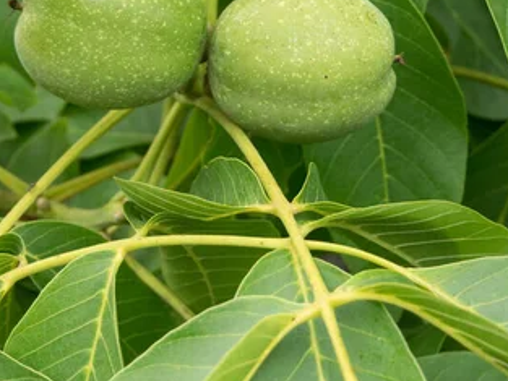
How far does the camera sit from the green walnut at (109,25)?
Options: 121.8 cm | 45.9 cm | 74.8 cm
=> 45.9 cm
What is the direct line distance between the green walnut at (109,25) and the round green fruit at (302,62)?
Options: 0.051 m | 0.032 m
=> 0.051 m
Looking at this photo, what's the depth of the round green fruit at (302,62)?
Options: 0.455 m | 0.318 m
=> 0.455 m
